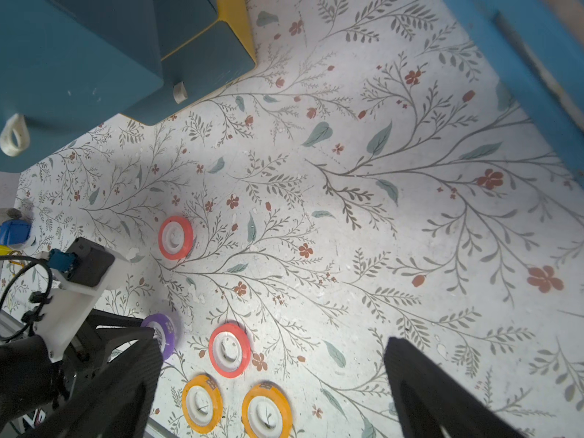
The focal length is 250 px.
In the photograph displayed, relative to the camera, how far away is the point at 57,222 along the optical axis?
42.3cm

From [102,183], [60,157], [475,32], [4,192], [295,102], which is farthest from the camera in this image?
[4,192]

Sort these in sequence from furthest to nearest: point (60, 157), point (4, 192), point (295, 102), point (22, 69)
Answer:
point (4, 192), point (60, 157), point (295, 102), point (22, 69)

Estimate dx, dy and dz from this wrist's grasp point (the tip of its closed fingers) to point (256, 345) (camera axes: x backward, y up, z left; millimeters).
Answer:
(-175, -81, 33)

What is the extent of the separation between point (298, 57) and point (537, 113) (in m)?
0.217

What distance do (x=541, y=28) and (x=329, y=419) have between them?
32.1 centimetres

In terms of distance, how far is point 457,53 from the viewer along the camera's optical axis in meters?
0.225

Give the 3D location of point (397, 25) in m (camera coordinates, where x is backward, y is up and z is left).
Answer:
(-0.244, 0.175, -0.101)

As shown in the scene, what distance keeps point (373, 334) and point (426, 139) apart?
0.171m

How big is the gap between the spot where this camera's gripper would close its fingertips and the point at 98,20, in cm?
15.6

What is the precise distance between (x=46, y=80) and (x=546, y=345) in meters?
0.354

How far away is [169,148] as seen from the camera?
13.36 inches

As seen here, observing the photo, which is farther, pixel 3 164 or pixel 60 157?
pixel 60 157

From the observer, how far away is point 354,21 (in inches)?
10.18

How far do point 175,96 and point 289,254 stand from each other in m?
0.220

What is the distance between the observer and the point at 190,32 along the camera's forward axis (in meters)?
0.224

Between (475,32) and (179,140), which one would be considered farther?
(179,140)

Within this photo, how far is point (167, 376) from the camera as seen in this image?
0.309 meters

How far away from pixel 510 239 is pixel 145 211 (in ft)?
1.351

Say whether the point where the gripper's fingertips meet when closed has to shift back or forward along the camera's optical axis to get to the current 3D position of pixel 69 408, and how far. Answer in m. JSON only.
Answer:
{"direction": "back", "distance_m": 0.037}

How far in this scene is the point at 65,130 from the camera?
15.5cm

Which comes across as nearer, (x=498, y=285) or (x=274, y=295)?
(x=498, y=285)

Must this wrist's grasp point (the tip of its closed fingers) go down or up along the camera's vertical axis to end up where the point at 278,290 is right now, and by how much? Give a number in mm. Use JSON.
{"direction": "down", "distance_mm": 23}

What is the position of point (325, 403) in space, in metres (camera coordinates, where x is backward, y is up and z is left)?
(-0.242, -0.166, -0.031)

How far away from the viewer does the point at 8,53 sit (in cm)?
9.8

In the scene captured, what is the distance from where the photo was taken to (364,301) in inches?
9.32

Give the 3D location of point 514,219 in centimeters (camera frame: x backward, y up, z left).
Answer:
(-20.5, -0.1, -17.1)
